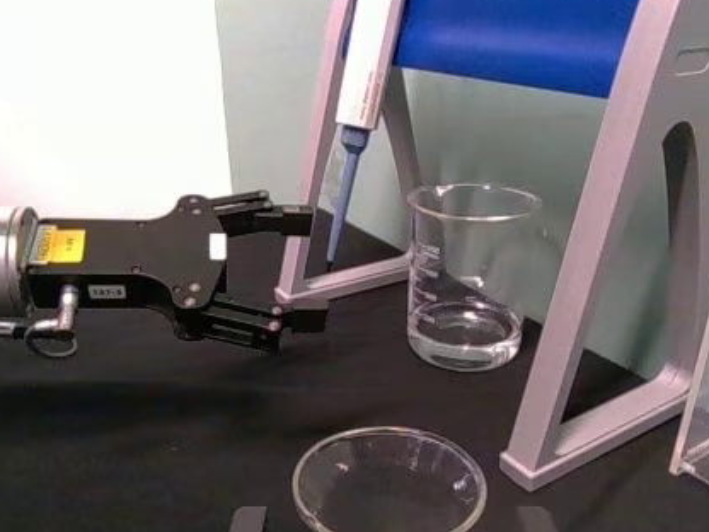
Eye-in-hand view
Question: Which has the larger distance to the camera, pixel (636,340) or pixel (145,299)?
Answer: Pixel (636,340)

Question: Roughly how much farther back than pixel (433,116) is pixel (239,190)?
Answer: About 17.9 in

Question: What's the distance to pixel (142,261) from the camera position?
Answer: About 13.4 in

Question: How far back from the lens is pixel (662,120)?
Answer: About 12.7 in

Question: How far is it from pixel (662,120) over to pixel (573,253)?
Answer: About 2.9 in

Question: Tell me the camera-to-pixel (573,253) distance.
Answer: About 13.5 in

